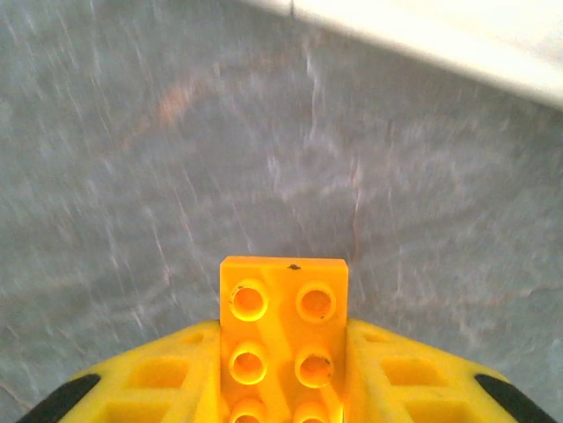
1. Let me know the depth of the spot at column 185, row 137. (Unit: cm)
14.9 centimeters.
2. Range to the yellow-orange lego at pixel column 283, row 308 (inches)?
3.3 inches.
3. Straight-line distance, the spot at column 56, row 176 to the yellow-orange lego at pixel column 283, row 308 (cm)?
13.2 centimeters.
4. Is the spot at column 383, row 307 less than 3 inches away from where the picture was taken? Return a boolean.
False
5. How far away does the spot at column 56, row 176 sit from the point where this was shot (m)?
0.155 meters.
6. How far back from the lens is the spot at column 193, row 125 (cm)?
14.8 centimeters.
